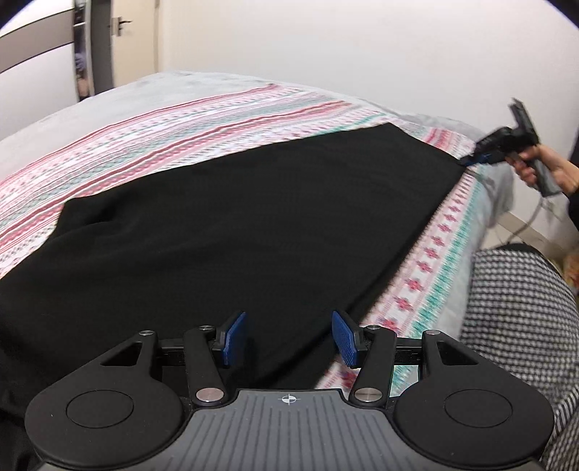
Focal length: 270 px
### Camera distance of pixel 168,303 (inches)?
6.8 in

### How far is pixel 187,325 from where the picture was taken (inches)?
6.3 in

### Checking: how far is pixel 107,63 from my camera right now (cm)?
137.4 cm

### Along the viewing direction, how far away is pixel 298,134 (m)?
0.451 m

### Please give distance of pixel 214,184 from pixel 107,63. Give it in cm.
225.7 cm

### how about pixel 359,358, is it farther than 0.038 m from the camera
Yes

